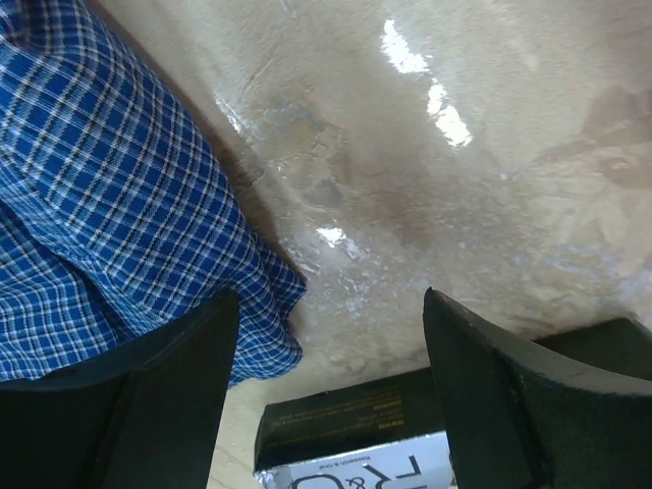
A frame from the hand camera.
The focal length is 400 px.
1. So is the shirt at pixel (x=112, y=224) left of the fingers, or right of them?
Left.
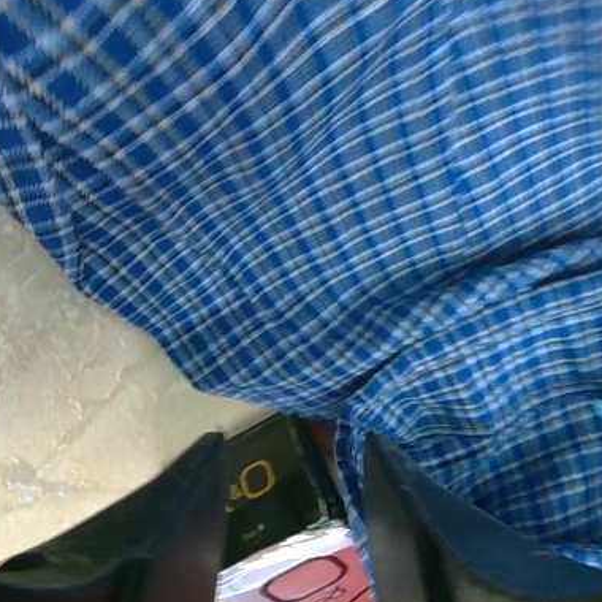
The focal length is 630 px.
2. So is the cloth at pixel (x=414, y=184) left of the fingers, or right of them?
Right.
